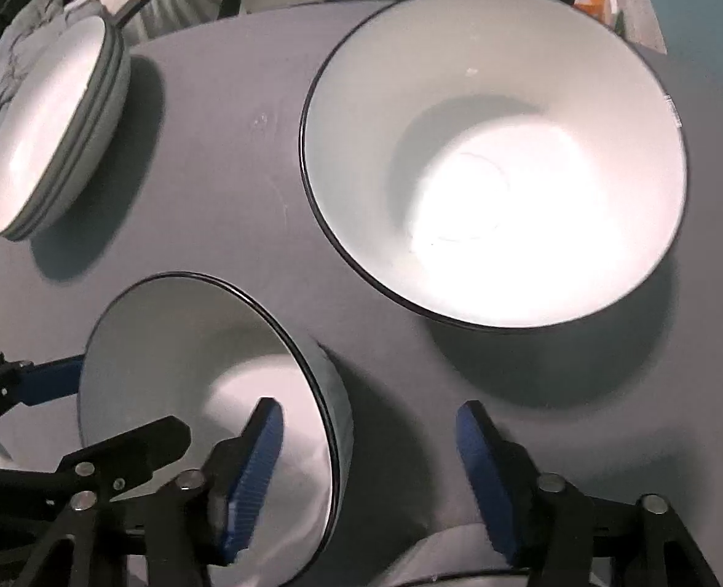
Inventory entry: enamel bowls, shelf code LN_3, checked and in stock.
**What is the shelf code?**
LN_3

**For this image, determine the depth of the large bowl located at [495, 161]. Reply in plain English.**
The large bowl located at [495, 161] sits about 13.5 cm away.

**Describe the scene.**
Several white bowls sit on a grey surface, some with thin dark rims, and a stack of white dishes stands at the upper left. Black gripper fingers with blue pads reach in from the bottom, and another dark gripper part extends in from the left. Bright light falls inside the bowls and casts shadows beside them.

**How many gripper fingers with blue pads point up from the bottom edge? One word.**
Two

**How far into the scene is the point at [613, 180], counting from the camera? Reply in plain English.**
11.5 cm from the camera.

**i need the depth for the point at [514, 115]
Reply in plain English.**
Approximately 13.2 cm.

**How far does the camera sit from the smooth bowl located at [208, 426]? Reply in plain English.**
15.9 cm from the camera.

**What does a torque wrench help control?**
How tightly a bolt is fastened

